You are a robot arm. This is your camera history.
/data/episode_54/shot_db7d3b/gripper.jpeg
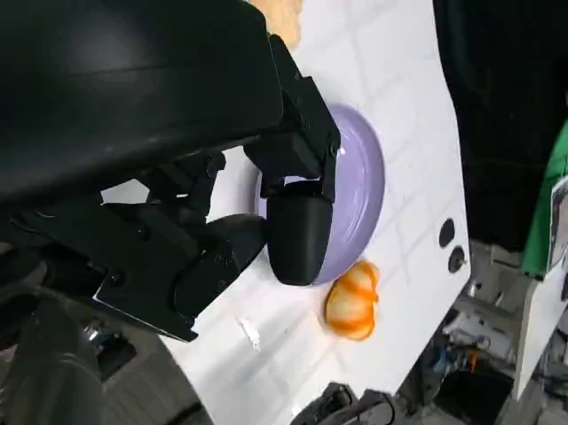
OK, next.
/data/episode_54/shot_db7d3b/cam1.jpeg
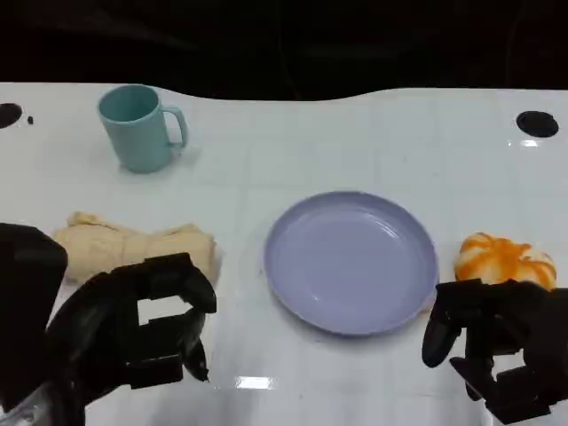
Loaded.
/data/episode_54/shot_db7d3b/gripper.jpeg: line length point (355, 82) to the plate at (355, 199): 140 mm
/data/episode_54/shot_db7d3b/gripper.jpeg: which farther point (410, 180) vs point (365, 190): point (410, 180)
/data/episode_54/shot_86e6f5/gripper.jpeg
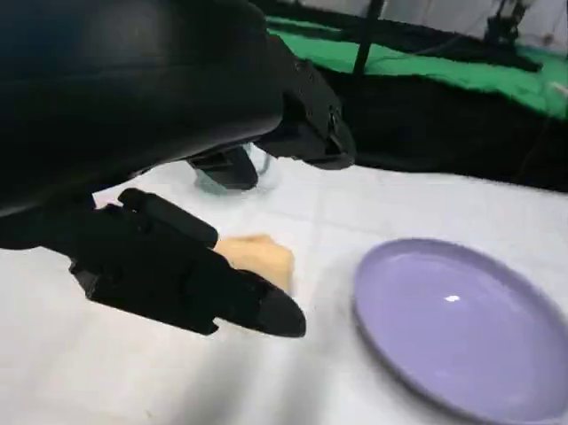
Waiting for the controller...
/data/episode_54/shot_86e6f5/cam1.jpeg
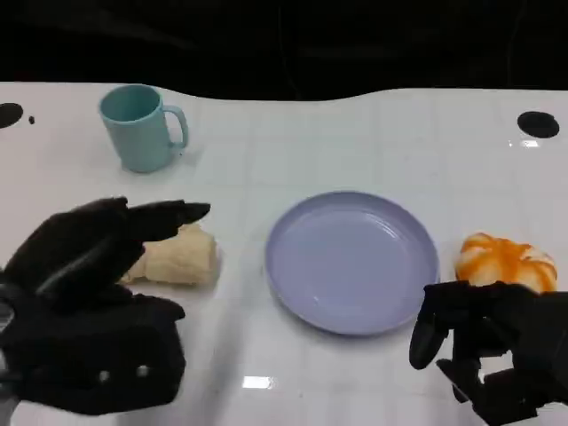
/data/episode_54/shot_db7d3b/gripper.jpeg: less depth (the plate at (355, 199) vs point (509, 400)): the plate at (355, 199)
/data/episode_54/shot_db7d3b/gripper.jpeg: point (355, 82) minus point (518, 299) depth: -2686 mm
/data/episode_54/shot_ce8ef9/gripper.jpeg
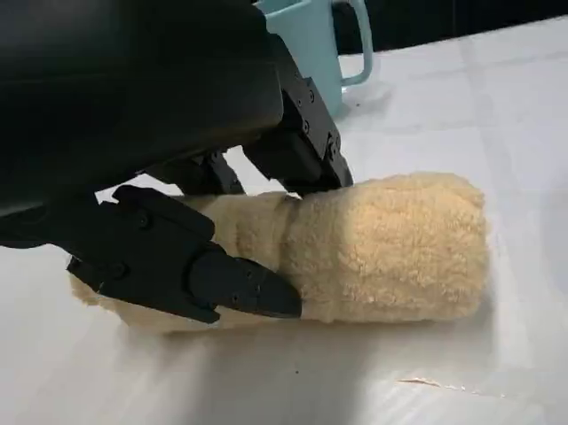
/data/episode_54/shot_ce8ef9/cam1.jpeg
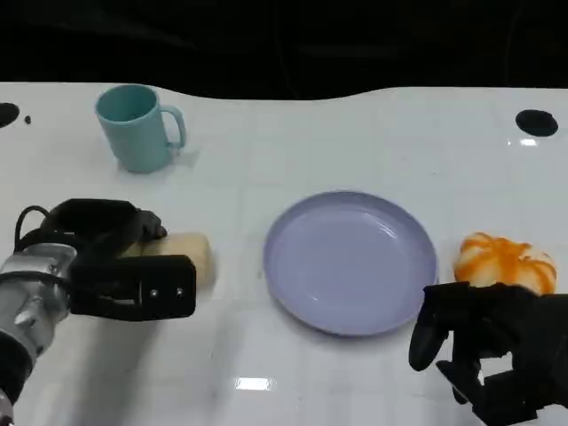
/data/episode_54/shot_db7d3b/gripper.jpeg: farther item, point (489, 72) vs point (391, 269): point (489, 72)
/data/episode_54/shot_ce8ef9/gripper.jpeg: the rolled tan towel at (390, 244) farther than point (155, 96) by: 67 mm
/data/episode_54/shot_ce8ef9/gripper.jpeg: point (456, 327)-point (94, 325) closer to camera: point (456, 327)
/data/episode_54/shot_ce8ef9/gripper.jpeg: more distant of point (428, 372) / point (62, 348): point (62, 348)
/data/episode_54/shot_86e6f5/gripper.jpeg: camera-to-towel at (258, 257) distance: 320 mm
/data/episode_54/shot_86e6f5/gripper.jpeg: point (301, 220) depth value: 450 mm
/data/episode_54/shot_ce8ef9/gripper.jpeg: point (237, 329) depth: 179 mm
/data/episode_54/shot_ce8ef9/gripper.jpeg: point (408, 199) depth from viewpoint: 133 mm
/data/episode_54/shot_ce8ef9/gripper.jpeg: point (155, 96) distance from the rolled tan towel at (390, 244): 97 mm
